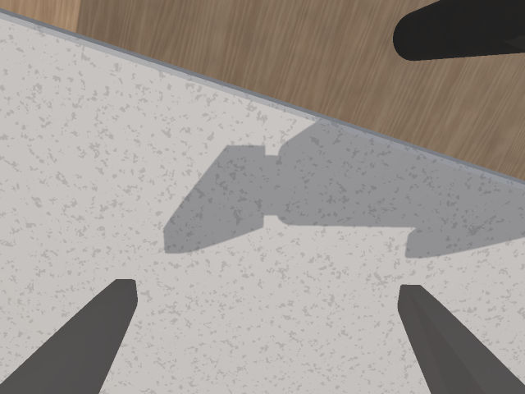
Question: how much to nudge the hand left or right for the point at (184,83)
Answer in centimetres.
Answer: Estimate: 3.2 centimetres left.

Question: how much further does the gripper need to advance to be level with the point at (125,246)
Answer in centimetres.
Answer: It's 2.8 centimetres.

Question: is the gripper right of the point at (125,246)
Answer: yes

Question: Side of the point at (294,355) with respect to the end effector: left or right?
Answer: Pretty sure it's right.

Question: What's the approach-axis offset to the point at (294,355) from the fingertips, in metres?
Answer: 0.026 metres forward.

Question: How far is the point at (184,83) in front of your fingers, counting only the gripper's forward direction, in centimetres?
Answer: 3.0 centimetres more.

